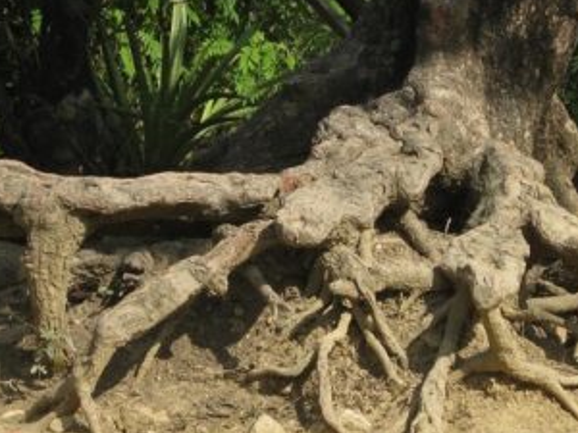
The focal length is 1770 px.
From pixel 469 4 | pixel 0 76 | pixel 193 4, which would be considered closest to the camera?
pixel 469 4

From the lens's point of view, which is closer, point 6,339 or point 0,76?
point 6,339

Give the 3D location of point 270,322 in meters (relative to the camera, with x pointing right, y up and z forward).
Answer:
(-0.06, -0.33, 5.50)

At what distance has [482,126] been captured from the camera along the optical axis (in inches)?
245

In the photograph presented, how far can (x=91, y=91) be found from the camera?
26.4 feet

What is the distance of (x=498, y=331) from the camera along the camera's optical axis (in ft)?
16.8

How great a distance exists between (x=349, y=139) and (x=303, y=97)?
2.01 ft

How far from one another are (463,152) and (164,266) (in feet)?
3.68

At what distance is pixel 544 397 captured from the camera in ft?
17.3

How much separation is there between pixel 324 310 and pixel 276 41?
798 centimetres

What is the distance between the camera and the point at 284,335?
5.41m

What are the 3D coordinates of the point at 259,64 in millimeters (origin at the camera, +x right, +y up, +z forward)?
(-208, 1059, 12273)

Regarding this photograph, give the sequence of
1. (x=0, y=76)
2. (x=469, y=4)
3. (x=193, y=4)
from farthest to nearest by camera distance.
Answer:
(x=193, y=4), (x=0, y=76), (x=469, y=4)

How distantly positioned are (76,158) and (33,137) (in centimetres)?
23

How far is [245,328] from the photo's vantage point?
557cm

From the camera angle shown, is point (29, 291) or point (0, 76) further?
point (0, 76)

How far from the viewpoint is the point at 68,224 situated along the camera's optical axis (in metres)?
5.50

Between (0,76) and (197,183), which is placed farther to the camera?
(0,76)

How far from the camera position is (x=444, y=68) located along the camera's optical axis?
6.19 meters

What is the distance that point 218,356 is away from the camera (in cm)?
549

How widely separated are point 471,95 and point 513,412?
145cm

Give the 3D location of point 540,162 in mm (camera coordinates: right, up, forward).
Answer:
(932, 200, 6524)

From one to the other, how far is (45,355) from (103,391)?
260mm
